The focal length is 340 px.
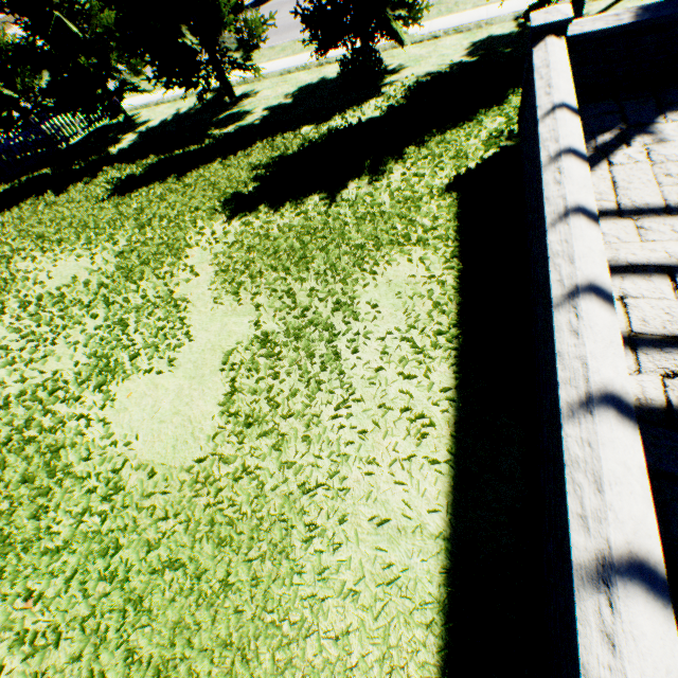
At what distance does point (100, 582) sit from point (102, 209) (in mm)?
8536

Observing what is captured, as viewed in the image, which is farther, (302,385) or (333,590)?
(302,385)

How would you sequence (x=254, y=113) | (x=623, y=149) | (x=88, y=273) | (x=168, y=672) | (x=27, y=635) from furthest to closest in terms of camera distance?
1. (x=254, y=113)
2. (x=88, y=273)
3. (x=623, y=149)
4. (x=27, y=635)
5. (x=168, y=672)

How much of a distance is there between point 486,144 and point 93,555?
767 cm

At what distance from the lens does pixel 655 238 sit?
10.7ft

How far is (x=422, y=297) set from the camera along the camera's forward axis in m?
4.01

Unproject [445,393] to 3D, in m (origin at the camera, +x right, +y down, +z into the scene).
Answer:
(1.00, 0.51, 3.18)

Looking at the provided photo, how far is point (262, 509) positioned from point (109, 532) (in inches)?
62.3

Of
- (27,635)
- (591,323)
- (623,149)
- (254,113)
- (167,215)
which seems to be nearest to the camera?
(591,323)

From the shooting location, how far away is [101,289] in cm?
604

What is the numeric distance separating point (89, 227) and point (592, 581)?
1018 cm

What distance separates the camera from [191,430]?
374 centimetres

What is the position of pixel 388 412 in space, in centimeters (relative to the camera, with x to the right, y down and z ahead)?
(47, 71, 326)

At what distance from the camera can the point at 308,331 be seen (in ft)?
13.4

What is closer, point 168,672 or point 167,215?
point 168,672

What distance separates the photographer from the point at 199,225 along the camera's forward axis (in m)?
6.74

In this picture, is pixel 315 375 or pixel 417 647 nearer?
pixel 417 647

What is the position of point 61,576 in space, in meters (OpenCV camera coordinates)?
(-2.51, 2.15, 3.07)

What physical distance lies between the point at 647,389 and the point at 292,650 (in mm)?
3252

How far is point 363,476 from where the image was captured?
2.97m

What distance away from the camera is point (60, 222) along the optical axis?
27.7 ft

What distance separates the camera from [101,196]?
30.2 ft

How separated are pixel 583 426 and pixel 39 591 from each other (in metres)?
4.56
